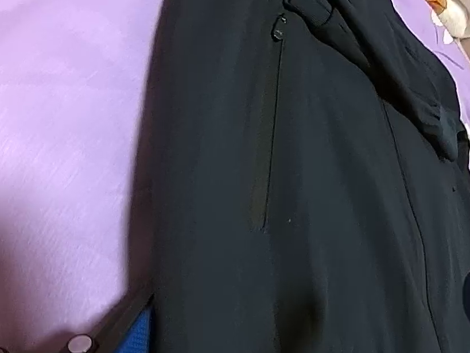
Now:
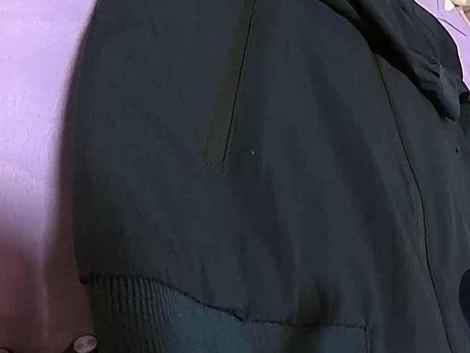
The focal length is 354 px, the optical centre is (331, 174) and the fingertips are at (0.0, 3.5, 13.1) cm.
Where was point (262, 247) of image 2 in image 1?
[296, 302]
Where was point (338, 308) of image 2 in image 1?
[356, 350]
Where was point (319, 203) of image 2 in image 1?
[340, 256]
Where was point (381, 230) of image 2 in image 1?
[391, 277]
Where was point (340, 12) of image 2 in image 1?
[352, 59]
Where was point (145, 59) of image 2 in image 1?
[190, 128]
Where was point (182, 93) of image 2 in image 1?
[225, 160]
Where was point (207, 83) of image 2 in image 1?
[244, 147]
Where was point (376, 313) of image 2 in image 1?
out of view
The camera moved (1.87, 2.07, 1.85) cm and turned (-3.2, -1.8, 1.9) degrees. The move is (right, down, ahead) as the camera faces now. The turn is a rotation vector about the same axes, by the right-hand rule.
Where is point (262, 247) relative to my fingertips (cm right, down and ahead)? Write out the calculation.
Match in image 1: (296, 302)
Lens distortion: small
With the camera's turn undone = (296, 302) rotated by (3.2, 1.8, -1.9) degrees = (312, 281)
Shift in x = 312 - 262 = 50 px
Pixels from centre = 312 - 331 = -19 px
Depth = (focal length * move right - pixels from centre * move ahead) / shift = (354 * 1.87 - (-19) * 1.85) / 50 = (661.98 - (-35.15)) / 50 = 697.13 / 50 = 13.9 cm
Right of the camera ≈ -2.8 cm
Down from the camera ≈ 3.0 cm
From the fingertips = (right, down, depth) - fingertips = (-2.8, 3.0, 13.9) - (0.0, 3.5, 13.1) = (-2.8, -0.5, 0.8) cm
Between the fingers? maybe
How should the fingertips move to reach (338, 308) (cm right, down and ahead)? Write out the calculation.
Match in image 1: (356, 350)
Lens distortion: too large to triangulate
Estimated depth ≈ 15.6 cm
Right of the camera ≈ 0.3 cm
Down from the camera ≈ 6.2 cm
From the fingertips = (right, down, depth) - fingertips = (0.3, 6.2, 15.6) - (0.0, 3.5, 13.1) = (0.3, 2.7, 2.5) cm
Between the fingers? no
